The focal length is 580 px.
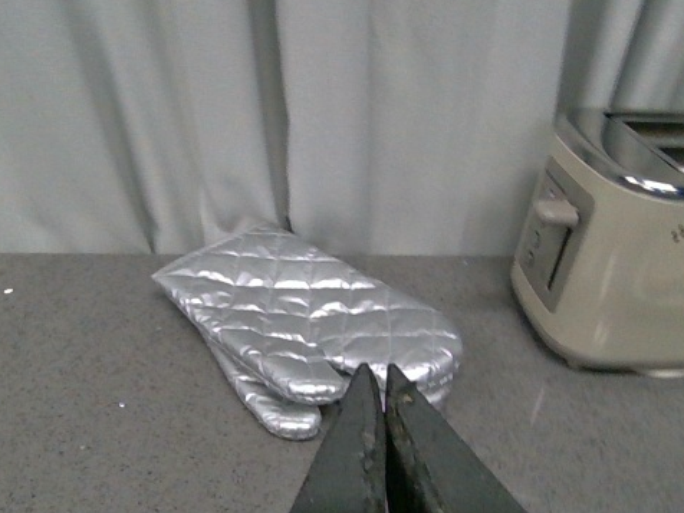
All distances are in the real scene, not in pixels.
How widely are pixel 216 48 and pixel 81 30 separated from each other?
0.399ft

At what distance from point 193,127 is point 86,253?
20.2 cm

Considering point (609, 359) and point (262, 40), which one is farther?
point (262, 40)

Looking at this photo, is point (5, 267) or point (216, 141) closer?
point (216, 141)

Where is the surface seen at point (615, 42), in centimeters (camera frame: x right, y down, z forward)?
(24.7, -19.3, 53.5)

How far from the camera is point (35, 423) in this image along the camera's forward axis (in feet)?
1.375

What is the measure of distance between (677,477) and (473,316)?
0.215 metres

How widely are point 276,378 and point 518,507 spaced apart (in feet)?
1.176

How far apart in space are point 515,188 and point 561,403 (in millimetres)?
236

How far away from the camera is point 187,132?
562mm

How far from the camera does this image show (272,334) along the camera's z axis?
0.471 metres

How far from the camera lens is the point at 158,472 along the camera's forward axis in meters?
0.392

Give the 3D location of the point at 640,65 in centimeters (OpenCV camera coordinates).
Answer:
(28.2, -18.1, 56.0)

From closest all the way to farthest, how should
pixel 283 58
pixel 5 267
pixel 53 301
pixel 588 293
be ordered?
pixel 588 293 → pixel 283 58 → pixel 53 301 → pixel 5 267

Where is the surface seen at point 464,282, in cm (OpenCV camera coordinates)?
(13.1, 2.8, 61.9)

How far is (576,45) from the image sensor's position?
21.86 inches

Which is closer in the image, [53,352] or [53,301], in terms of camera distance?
[53,352]

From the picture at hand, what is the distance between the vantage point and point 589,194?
438 millimetres

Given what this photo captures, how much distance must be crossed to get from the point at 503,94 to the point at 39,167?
462mm

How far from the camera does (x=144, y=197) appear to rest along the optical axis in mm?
600

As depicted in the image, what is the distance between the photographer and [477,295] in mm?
602

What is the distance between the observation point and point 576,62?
0.561 m

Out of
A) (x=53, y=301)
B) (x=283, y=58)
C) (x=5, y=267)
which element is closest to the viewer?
(x=283, y=58)
